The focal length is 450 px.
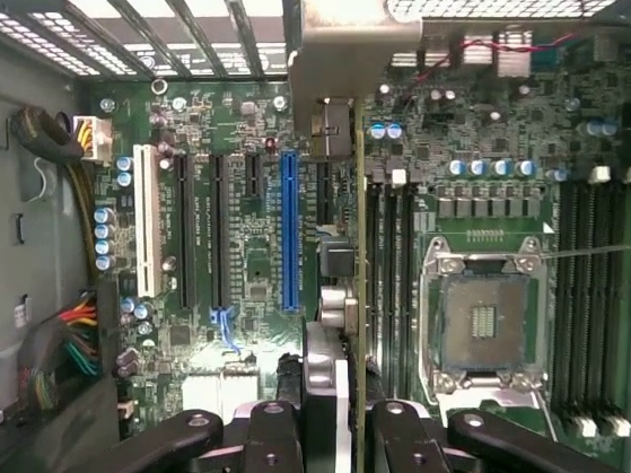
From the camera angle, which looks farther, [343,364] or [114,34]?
[114,34]

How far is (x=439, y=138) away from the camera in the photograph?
26.1 centimetres

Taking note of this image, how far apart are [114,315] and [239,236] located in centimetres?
8.5

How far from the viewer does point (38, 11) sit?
15.6 cm

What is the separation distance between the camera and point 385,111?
0.258 meters

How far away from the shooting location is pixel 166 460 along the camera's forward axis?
0.086 meters

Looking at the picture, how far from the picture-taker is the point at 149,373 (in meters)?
0.265

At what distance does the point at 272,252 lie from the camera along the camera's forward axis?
26.2cm

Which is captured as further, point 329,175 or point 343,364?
point 329,175

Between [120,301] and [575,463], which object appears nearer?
[575,463]

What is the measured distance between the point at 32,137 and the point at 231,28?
0.328 ft

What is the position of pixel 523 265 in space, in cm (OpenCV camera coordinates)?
(12.2, 1.7, 26.3)

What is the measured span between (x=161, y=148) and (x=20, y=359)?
0.125 m

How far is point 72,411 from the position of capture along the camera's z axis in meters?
0.200

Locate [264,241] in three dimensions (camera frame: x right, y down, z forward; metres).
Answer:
(-0.030, 0.003, 0.262)

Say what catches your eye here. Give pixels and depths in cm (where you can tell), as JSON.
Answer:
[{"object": "gpu", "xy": [349, 60]}, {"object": "motherboard", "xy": [245, 251], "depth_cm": 26.2}]

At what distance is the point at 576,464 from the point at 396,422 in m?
0.034

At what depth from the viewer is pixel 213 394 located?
0.265m
